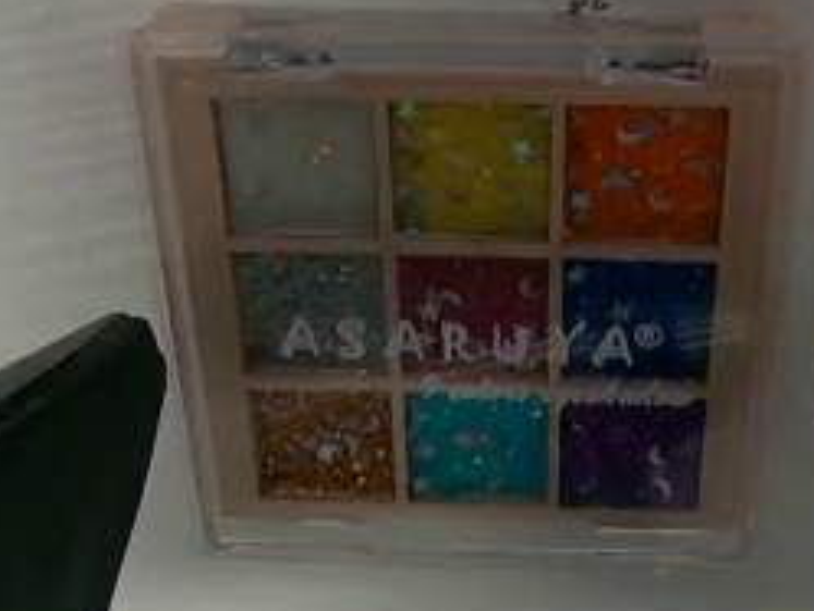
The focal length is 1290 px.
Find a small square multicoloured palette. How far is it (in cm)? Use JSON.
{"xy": [469, 279], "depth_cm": 14.8}
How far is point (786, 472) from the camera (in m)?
0.17
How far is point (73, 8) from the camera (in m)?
0.14
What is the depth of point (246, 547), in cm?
17.5
